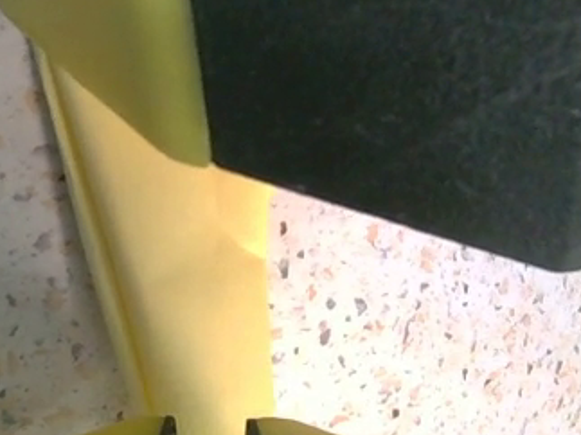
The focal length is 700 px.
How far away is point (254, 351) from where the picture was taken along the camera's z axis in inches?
4.68

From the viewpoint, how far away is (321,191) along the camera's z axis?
0.062m

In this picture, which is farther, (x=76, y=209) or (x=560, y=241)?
(x=76, y=209)

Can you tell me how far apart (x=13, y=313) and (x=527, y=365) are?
0.126 m

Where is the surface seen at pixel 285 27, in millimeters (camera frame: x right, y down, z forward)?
(0, -15, 54)

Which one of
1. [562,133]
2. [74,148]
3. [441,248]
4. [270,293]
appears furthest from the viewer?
[441,248]

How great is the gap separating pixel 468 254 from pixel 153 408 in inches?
3.07

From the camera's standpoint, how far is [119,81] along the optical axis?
0.062 metres

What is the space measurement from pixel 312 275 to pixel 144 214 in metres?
0.037

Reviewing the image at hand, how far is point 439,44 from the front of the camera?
0.052 m

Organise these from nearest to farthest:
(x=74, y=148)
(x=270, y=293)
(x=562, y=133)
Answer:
(x=562, y=133), (x=74, y=148), (x=270, y=293)

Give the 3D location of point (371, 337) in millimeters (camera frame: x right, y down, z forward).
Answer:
(15, 23, 138)

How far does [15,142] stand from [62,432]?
0.042 m

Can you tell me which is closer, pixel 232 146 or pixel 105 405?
pixel 232 146

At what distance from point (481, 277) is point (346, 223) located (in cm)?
4.4

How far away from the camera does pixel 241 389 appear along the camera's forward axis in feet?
0.387

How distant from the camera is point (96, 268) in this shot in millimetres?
98

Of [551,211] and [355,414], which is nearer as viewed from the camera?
[551,211]

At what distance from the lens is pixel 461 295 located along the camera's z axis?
155 mm

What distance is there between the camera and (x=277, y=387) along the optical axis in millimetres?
124

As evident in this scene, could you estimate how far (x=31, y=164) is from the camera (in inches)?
3.57

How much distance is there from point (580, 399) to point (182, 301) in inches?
5.04

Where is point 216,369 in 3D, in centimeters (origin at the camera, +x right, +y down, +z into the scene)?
(-1.2, 2.5, 11.4)
